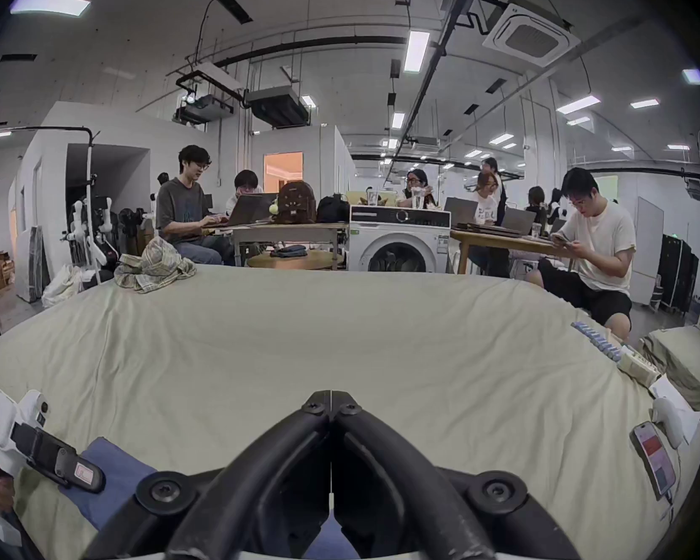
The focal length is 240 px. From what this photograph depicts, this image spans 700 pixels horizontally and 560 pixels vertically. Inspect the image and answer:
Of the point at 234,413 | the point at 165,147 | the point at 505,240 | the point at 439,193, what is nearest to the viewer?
the point at 234,413

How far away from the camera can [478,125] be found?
626.4 centimetres

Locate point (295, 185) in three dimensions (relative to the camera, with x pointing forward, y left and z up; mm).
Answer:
(1355, 322, 573)

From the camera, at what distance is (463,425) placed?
255 mm

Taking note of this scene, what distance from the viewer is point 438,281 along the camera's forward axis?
0.880 meters

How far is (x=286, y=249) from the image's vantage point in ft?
6.629

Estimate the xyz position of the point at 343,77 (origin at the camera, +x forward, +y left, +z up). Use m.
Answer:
(5.526, 0.066, 6.041)

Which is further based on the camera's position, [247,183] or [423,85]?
[423,85]

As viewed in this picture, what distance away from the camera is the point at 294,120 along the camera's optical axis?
16.635ft

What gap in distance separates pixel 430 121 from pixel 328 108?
343.8 cm

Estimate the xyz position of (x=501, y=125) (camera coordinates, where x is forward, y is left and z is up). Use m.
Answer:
(5.392, -4.660, 4.650)

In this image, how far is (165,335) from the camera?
0.407 metres

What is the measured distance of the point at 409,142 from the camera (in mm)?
7096

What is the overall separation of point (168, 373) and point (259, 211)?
4.841ft

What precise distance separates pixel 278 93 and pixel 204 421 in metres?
5.668

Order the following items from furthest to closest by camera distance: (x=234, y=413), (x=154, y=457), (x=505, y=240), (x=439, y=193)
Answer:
(x=439, y=193) > (x=505, y=240) > (x=234, y=413) > (x=154, y=457)

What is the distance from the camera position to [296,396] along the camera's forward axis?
0.307 metres

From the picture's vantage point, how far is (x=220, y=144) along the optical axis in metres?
4.920

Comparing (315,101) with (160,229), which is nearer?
(160,229)

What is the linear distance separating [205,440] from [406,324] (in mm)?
453

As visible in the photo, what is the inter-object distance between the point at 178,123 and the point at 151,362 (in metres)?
6.166

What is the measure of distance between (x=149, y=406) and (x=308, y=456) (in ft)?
1.117

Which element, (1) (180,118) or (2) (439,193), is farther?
(2) (439,193)
